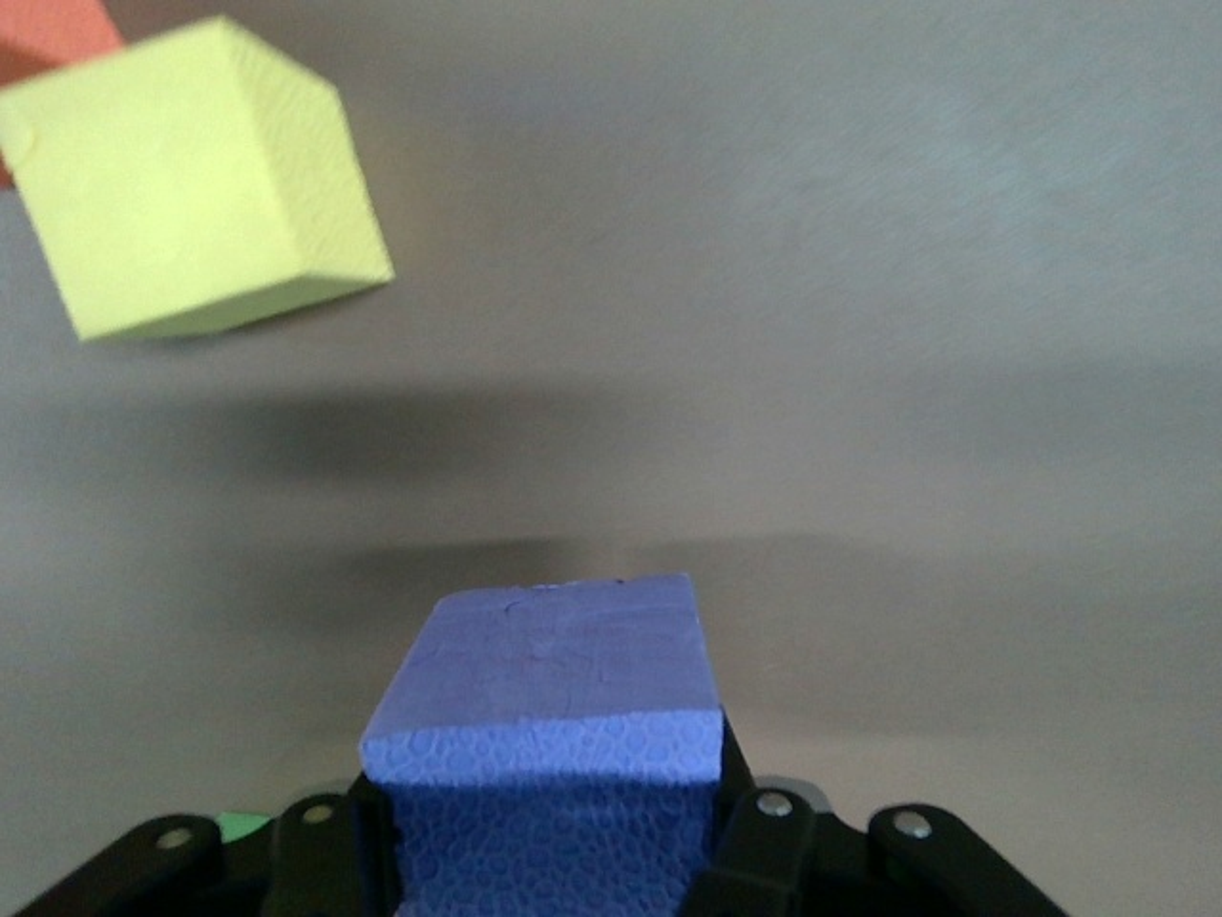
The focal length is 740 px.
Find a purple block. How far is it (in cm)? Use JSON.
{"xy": [541, 744], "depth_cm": 11.5}
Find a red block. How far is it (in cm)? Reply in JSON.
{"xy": [44, 33], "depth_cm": 19.4}
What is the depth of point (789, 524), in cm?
24.6
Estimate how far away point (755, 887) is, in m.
0.087
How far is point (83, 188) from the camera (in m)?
0.175
